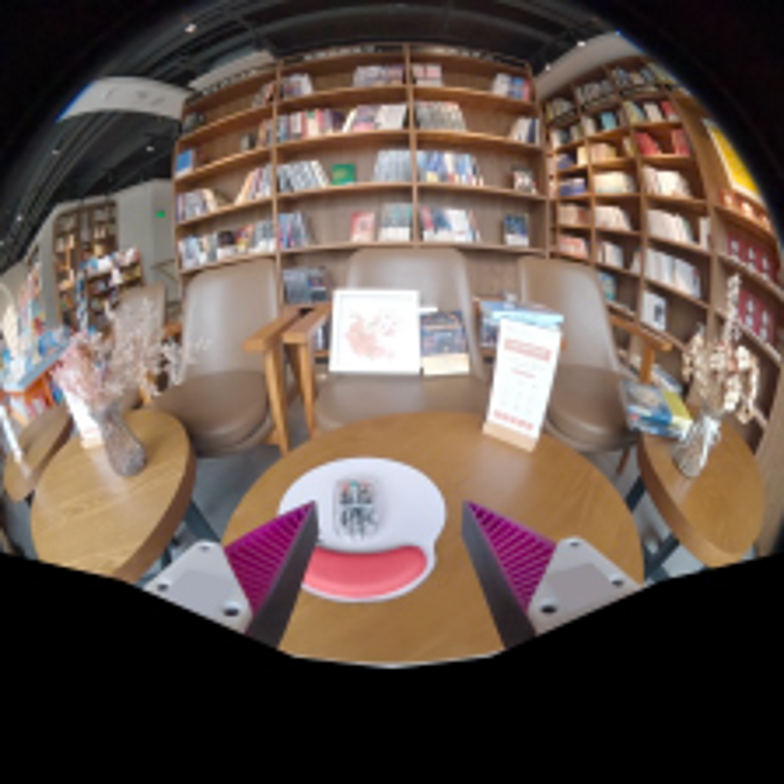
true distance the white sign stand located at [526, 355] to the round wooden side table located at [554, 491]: 0.228 m.
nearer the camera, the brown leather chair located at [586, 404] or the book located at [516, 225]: The brown leather chair.
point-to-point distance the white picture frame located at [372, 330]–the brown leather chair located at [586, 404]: 0.748 m.
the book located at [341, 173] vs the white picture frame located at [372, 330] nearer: The white picture frame.
